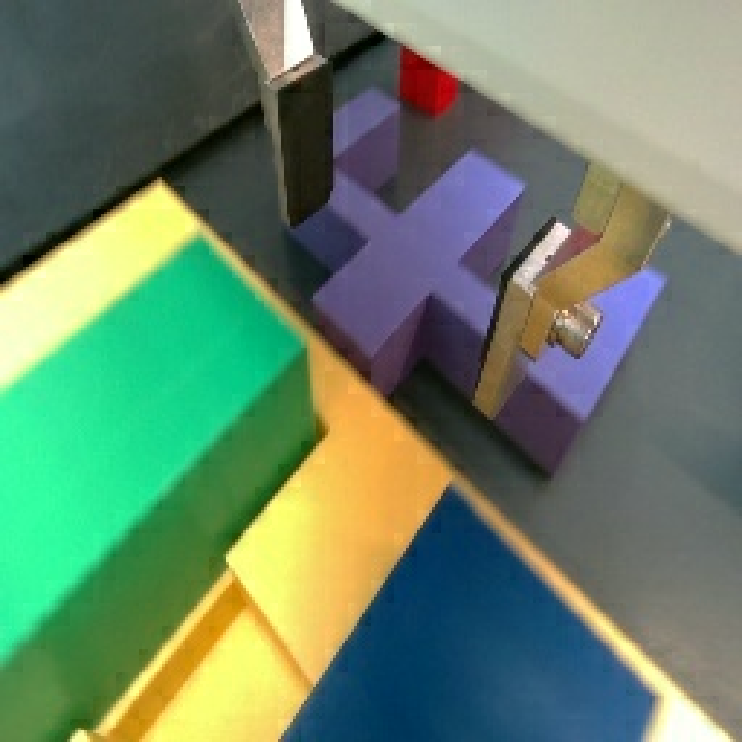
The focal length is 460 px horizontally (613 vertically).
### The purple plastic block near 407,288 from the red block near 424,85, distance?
0.151 m.

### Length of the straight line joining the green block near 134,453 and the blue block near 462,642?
0.060 m.

